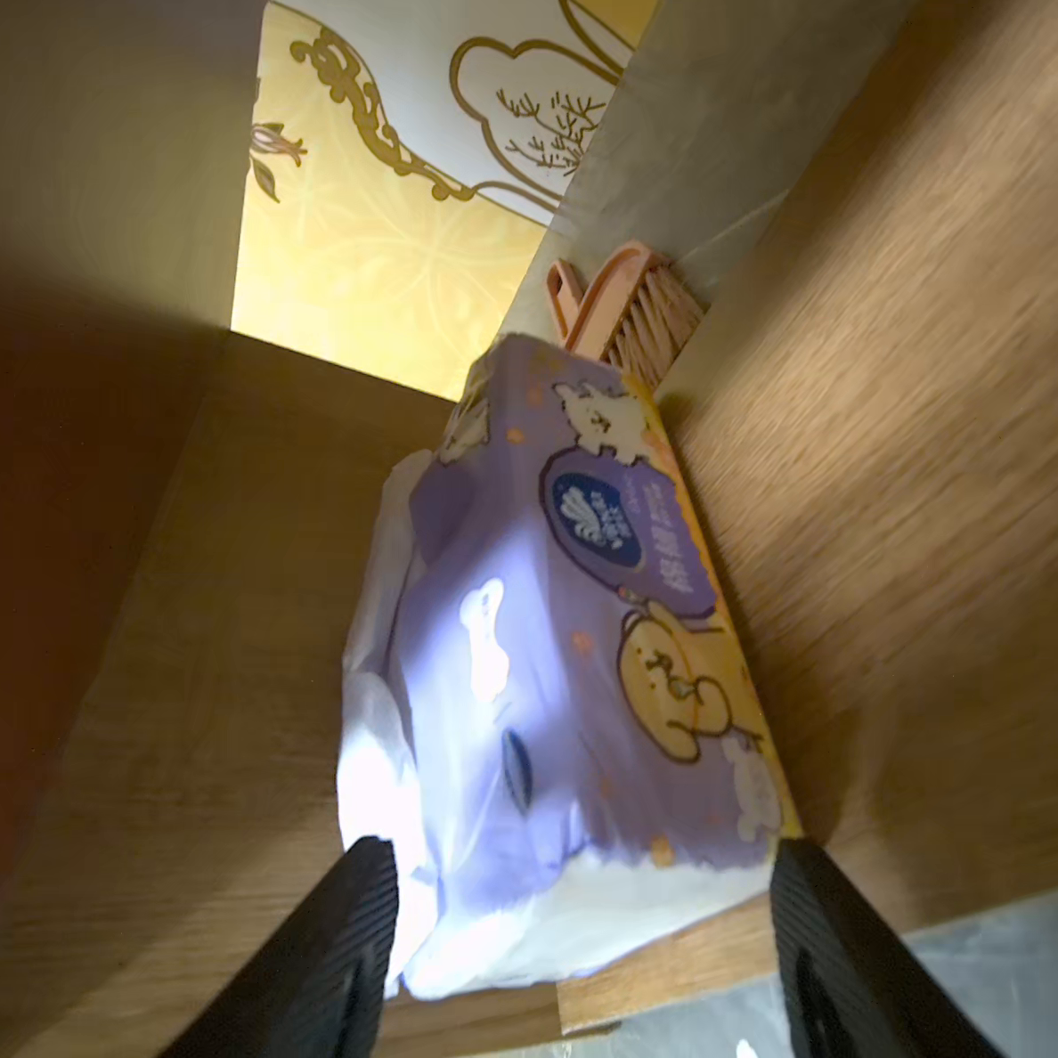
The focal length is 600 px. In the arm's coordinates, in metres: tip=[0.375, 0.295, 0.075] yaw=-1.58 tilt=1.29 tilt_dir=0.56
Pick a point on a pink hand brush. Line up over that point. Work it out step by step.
Pink hand brush: at (646, 314)
Where the gripper would land: (577, 869)
Gap right in the image ≈ -0.047 m, ignoring height (the point only appears right of the landing spot because of the viewpoint)
Gap up in the image ≈ 0.181 m
Image right, in the arm's axes = (cos(yaw), sin(yaw)) = (cos(-1.58), sin(-1.58)) = (-0.009, -1.000)
Image up, in the arm's axes = (-sin(yaw), cos(yaw)) = (1.000, -0.009)
Move = gap right * image right + gap up * image up = -0.047 * (-0.009, -1.000) + 0.181 * (1.000, -0.009) = (0.181, 0.045) m
Goal = tip + move = (0.375, 0.295) + (0.181, 0.045) = (0.556, 0.340) m
Length of the move = sqrt(0.181^2 + 0.045^2) = 0.187 m
Lined up to begin with (within 0.02 m)? 0.187 >= 0.02, so no
